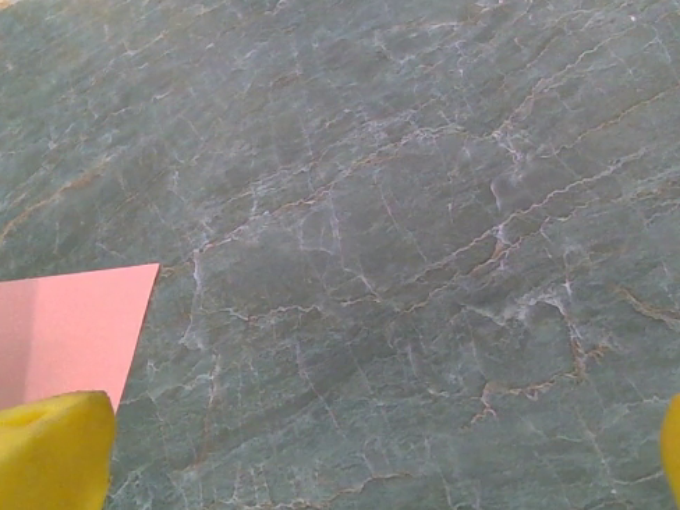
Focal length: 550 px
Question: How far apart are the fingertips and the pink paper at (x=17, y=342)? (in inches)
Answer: approx. 10 inches

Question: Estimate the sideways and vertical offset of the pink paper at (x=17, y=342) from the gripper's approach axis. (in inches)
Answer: left 7 inches and down 4 inches

